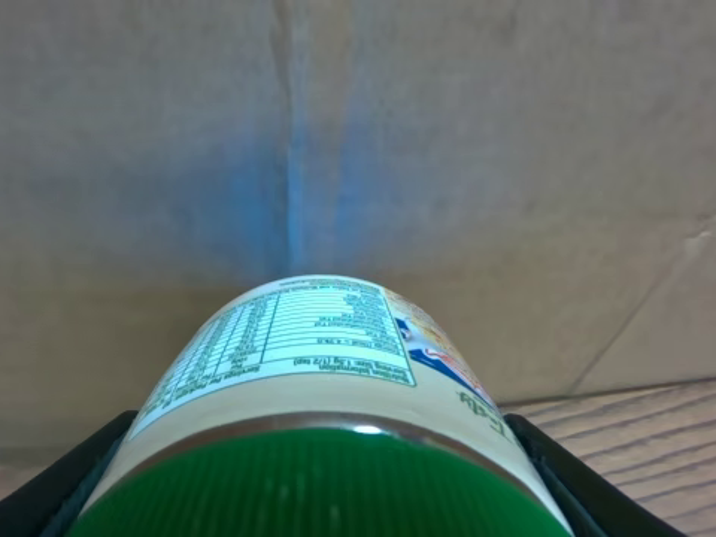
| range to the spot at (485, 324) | 20 cm |
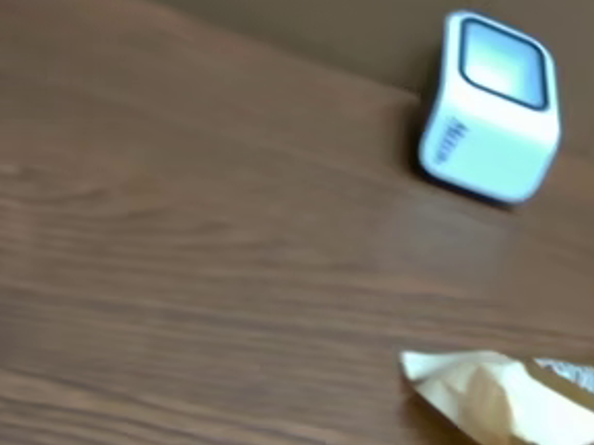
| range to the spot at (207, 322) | 30 cm |
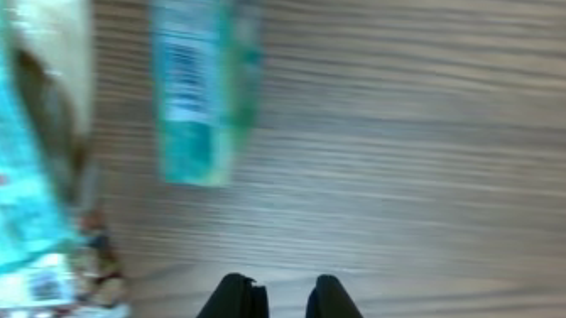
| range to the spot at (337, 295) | 9 cm |
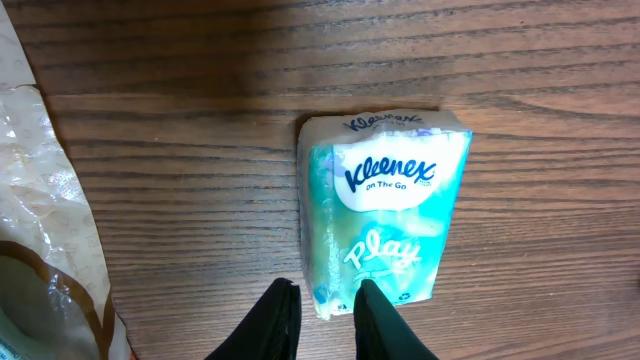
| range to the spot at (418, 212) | 11 cm |
